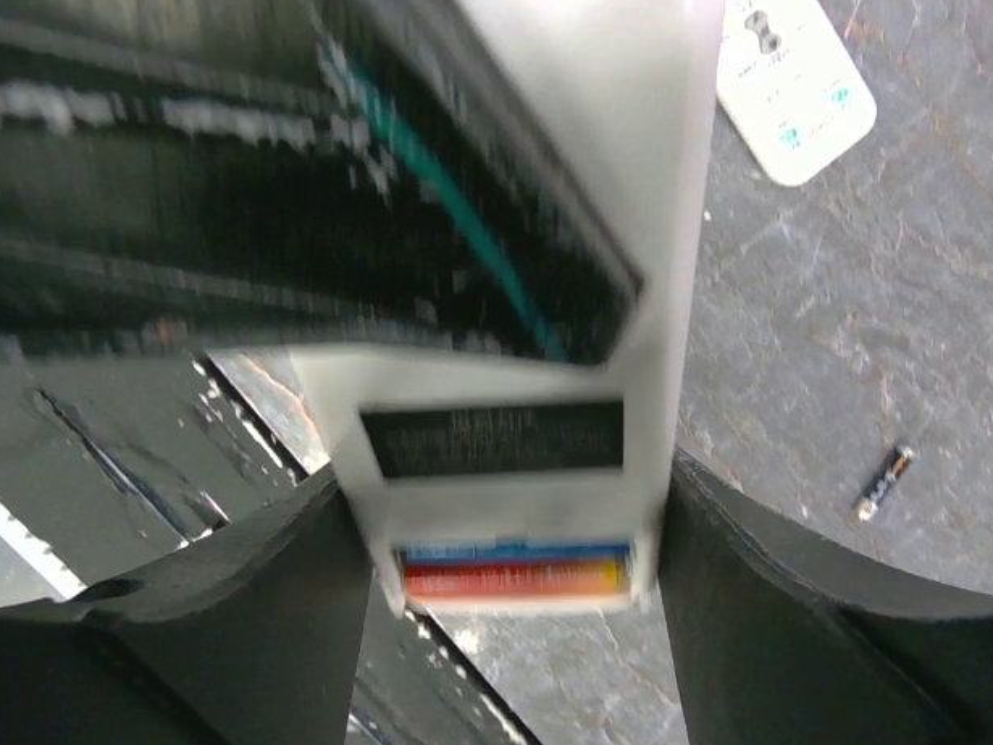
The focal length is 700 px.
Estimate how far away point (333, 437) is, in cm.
10.1
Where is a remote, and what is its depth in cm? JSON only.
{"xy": [796, 97], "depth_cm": 27.8}
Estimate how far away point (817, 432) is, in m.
0.34
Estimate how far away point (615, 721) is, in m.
0.39
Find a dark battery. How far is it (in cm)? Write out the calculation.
Position in the image: (901, 456)
Opposite edges: (859, 517), (907, 447)
Span in pixels = sqrt((907 - 859)^2 + (517 - 447)^2) = 85 px
Actual span ≈ 4.2 cm
Depth = focal length * actual span / span in pixels = 700 * 4.2 / 85 = 34.6 cm
